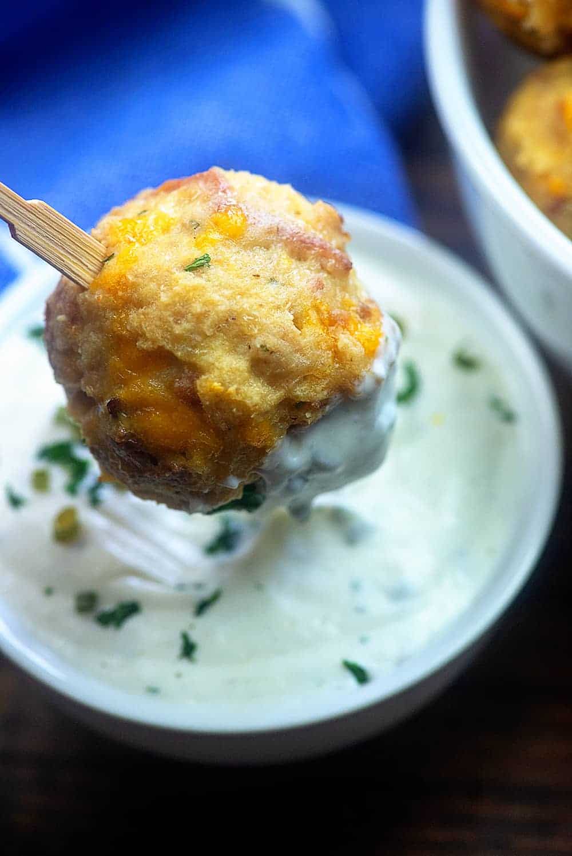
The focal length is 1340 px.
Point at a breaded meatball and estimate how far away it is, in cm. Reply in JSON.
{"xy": [210, 334], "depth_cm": 14.3}
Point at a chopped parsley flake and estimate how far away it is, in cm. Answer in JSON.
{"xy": [245, 500], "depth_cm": 16.1}
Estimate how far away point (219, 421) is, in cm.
14.2
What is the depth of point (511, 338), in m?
0.203
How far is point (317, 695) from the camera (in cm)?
16.8
